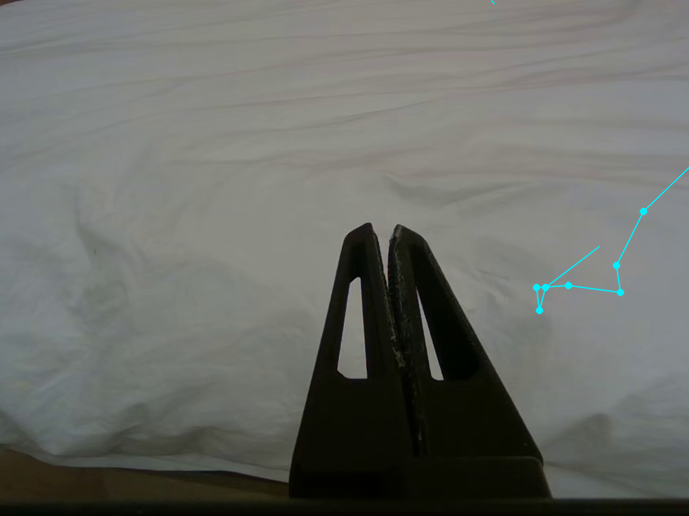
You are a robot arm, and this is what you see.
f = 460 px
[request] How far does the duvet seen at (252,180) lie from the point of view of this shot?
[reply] About 0.374 m
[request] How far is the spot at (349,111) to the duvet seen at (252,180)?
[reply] About 0.135 m
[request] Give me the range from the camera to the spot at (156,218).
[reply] About 0.365 m
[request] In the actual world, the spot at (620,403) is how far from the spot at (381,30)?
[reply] About 0.540 m
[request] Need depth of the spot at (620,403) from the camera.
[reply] About 0.276 m
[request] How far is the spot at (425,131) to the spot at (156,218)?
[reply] About 0.240 m
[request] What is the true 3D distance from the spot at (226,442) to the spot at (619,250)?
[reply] About 0.312 m
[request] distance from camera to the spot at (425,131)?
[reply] About 0.415 m
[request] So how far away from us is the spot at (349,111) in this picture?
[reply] About 0.450 m
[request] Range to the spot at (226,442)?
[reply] About 0.339 m
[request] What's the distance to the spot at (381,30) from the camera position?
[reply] About 0.622 m
